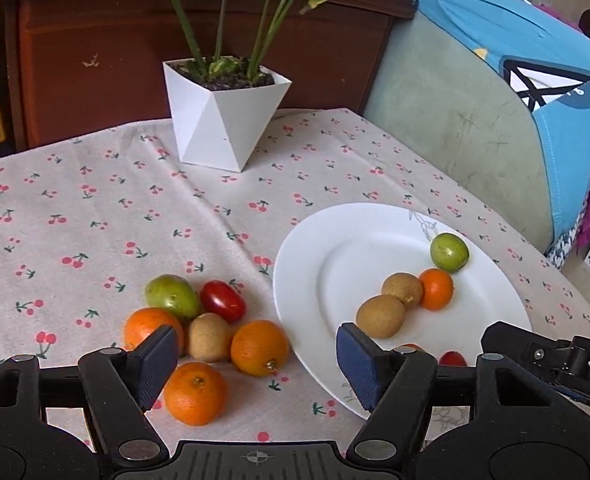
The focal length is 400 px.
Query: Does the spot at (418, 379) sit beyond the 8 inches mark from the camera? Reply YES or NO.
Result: NO.
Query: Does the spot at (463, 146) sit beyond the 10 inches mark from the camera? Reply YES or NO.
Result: YES.
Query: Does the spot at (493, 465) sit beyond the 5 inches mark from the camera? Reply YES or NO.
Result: NO.
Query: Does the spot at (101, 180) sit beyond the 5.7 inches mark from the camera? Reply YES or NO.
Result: YES.
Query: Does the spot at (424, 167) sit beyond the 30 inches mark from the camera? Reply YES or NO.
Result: NO.
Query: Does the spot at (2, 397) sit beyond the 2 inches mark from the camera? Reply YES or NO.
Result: YES.
